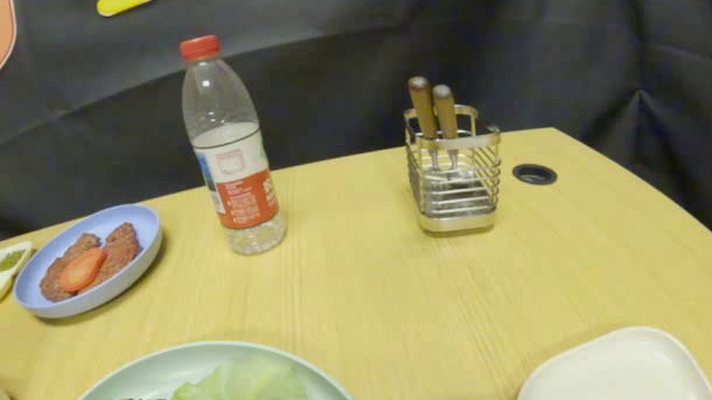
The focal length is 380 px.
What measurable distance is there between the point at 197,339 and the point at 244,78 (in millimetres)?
503

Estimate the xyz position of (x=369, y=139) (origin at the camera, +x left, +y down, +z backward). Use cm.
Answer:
(-2.7, -13.1, -70.2)

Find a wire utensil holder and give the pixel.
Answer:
(453,175)

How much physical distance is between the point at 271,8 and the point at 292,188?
36.8cm

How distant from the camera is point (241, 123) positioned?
302 mm

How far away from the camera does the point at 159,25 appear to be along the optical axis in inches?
20.30

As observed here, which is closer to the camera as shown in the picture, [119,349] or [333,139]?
[119,349]

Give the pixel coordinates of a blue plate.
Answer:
(147, 231)

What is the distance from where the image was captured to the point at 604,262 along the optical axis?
0.944 ft

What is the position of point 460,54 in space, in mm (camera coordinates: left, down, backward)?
(-209, -326, -655)

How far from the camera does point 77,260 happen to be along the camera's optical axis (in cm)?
33.8

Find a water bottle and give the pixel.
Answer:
(234, 156)

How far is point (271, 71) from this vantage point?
0.600 metres

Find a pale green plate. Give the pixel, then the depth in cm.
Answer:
[123, 378], 19.0 cm

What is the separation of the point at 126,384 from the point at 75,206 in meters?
0.597

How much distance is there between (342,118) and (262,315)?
47.9cm

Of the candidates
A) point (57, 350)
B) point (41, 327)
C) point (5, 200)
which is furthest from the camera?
point (5, 200)

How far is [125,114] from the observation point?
22.34 inches

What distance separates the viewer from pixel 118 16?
19.07 inches

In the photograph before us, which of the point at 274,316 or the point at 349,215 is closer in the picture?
the point at 274,316

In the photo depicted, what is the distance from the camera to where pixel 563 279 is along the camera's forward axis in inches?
11.00
